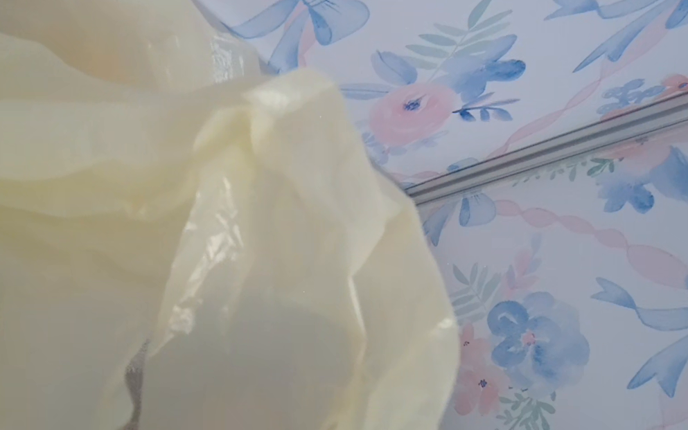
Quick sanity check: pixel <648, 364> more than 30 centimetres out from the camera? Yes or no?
Yes.
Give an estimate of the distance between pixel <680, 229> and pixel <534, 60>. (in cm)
33.6 centimetres.
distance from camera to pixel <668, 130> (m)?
0.852 metres.
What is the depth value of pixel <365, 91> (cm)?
67.5 centimetres.
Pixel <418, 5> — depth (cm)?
56.4 centimetres.
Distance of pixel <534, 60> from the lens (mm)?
696 millimetres.
